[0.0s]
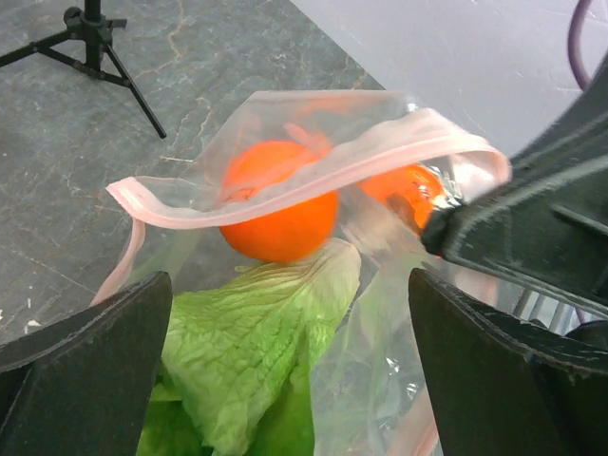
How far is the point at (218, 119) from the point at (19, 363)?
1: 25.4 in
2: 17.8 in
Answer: 2
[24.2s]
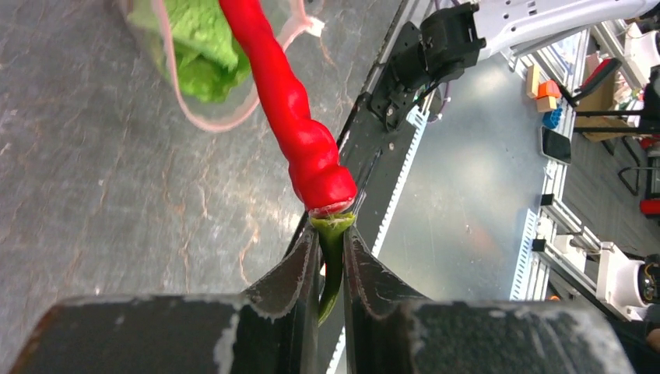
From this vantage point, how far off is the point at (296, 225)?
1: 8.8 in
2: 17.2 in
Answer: 2
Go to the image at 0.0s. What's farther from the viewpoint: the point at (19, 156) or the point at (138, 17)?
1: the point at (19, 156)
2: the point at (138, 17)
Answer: 2
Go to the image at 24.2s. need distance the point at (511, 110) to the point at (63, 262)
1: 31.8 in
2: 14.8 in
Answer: 1
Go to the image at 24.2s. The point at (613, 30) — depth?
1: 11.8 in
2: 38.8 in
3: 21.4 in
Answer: 2
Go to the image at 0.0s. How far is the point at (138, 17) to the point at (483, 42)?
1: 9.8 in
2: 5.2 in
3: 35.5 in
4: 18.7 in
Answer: 4
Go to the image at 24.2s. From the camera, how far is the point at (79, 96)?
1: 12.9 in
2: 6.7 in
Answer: 1
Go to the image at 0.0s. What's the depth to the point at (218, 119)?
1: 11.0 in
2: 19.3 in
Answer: 2
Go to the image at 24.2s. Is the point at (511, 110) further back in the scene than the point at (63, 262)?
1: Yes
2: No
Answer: 1
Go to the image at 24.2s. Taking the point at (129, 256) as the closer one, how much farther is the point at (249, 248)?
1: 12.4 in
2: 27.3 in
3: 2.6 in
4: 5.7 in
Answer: 3
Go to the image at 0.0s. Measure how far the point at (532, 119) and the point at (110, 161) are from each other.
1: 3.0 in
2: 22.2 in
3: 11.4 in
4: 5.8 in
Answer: 2
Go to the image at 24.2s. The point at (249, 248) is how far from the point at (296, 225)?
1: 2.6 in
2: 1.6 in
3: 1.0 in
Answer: 1
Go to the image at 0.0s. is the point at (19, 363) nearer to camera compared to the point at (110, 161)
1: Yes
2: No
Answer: 1
